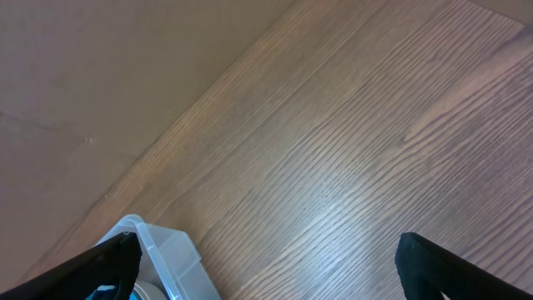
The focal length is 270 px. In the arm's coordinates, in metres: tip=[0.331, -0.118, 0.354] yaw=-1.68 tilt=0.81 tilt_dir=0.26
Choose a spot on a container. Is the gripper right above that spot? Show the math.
Container: at (171, 269)
Going straight down, the gripper lands at: (346, 239)
Gap right in the picture: about -0.236 m
Gap up in the picture: about -0.042 m
Picture right, in the arm's axes = (cos(yaw), sin(yaw)) = (cos(-1.68), sin(-1.68)) = (-0.109, -0.994)
Picture up, in the arm's axes = (-sin(yaw), cos(yaw)) = (0.994, -0.109)
Move = gap right * picture right + gap up * picture up = -0.236 * (-0.109, -0.994) + (-0.042) * (0.994, -0.109) = (-0.016, 0.239) m
Target = tip + move = (0.331, -0.118) + (-0.016, 0.239) = (0.315, 0.121) m
Length of the move = sqrt((-0.016)^2 + 0.239^2) = 0.240 m
Lined up (within 0.02 m)? 0.240 >= 0.02, so no
